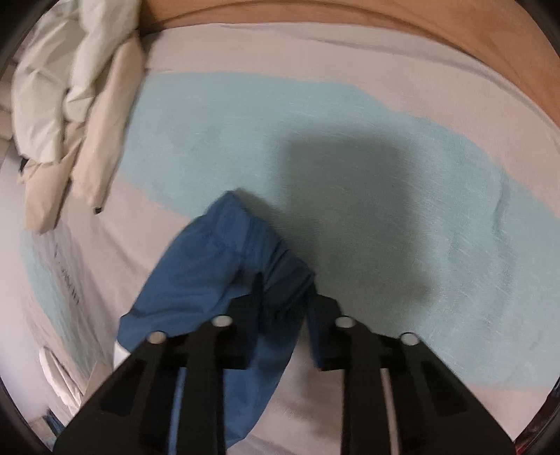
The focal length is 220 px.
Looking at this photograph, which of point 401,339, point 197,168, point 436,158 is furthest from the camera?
point 197,168

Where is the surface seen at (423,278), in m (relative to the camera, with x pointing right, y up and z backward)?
(0.077, -0.027, -0.099)

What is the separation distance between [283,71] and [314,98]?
0.039 m

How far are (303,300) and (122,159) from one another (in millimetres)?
225

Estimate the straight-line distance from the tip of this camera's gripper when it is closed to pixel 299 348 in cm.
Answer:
3.8

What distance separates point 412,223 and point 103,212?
0.919ft

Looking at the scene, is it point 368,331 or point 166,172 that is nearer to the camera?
point 368,331

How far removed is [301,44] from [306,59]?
0.025m

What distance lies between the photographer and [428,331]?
0.308 feet

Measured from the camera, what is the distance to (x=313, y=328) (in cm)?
8.0

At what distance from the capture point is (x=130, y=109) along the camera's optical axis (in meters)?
0.182

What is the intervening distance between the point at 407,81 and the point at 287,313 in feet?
0.564

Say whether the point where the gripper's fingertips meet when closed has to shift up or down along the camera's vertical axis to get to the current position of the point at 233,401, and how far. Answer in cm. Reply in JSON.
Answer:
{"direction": "down", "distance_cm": 8.2}

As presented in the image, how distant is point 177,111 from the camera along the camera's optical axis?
0.157 meters

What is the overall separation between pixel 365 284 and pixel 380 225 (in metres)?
0.033

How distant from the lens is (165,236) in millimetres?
146

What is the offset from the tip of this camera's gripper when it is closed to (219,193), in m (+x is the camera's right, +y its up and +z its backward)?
(-0.043, 0.060, -0.006)

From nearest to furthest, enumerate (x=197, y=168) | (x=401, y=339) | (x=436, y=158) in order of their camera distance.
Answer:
(x=401, y=339), (x=436, y=158), (x=197, y=168)

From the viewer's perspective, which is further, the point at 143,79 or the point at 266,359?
the point at 143,79

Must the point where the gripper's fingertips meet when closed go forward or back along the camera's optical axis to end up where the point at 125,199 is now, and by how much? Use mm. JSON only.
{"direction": "forward", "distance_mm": 37}

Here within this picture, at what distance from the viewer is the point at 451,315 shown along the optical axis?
9.1 centimetres

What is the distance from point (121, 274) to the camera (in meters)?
0.159

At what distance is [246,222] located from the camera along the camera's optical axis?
12.0cm

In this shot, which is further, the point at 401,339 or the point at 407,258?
the point at 407,258

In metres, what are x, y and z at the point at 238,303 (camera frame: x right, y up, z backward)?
(-0.020, -0.033, -0.089)

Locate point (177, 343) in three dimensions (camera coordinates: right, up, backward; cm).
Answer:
(-4.1, -4.4, -6.7)

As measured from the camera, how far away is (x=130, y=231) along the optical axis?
159 millimetres
